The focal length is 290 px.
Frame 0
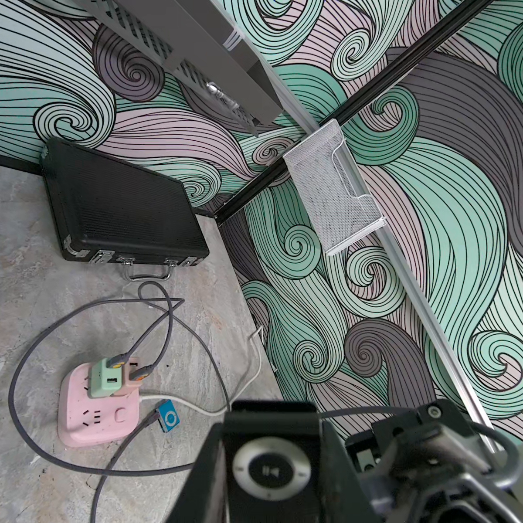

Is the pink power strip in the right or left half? Left.
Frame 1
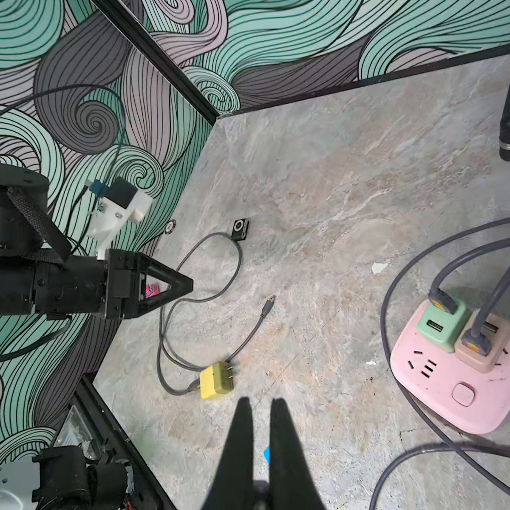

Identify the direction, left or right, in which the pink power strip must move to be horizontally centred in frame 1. Left.
